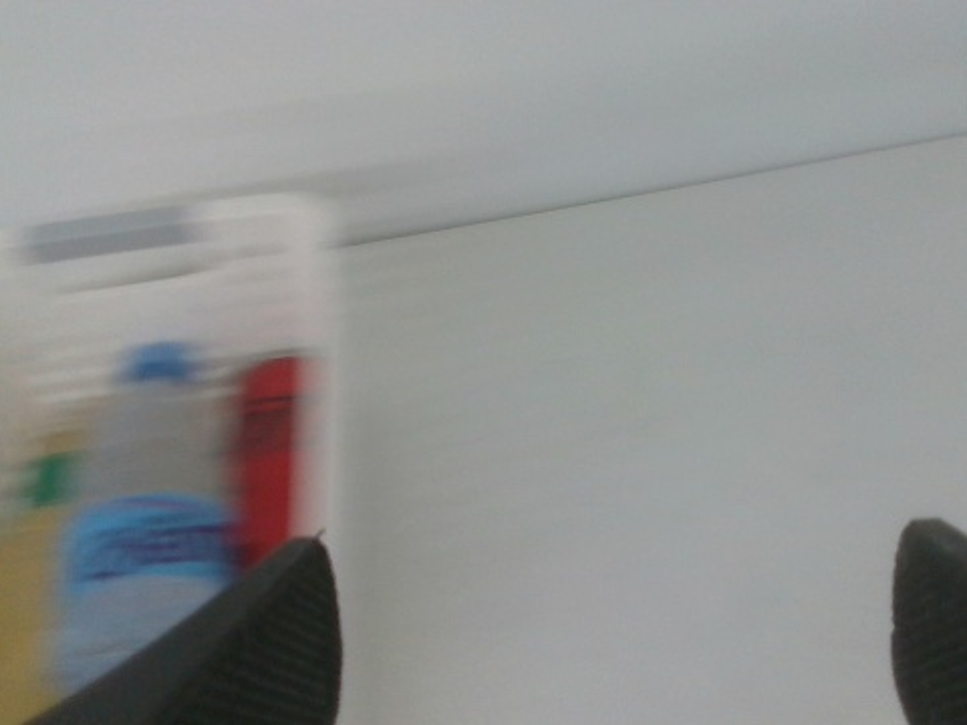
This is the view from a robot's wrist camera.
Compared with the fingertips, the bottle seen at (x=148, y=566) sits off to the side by 0.169 m left.
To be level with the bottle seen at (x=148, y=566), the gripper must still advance 0.195 m.
